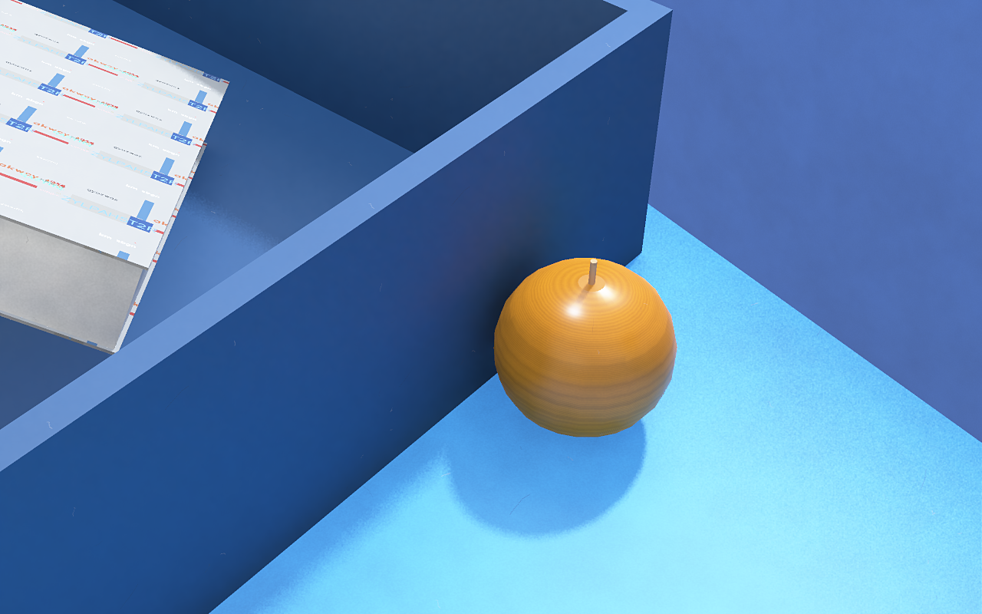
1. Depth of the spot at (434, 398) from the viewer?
61.0 cm or so.
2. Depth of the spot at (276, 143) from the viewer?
75.0 cm or so.
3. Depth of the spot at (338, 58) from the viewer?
74.9 cm or so.
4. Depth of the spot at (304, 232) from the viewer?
51.3 cm or so.
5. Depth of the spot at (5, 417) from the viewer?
60.9 cm or so.
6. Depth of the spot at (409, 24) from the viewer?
70.7 cm or so.
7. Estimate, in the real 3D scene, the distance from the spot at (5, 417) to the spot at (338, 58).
The distance is about 23.8 cm.
